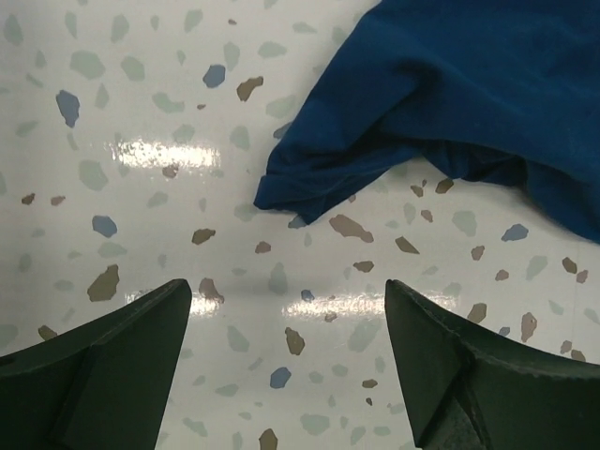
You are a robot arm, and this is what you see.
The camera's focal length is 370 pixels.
The distance from the camera to the spot at (150, 428) is 11 cm.
The distance from the camera to the spot at (161, 378) comes out to 12 cm.
The difference in camera distance, the spot at (209, 280) minus the spot at (370, 85), is 4 cm.
Looking at the spot at (405, 18) and the spot at (157, 304), the one further back is the spot at (405, 18).
The estimated depth of the spot at (166, 33) from the camera is 22 cm.
Measured in 3D, the distance from the spot at (370, 85) to the spot at (161, 378) is 16 cm.
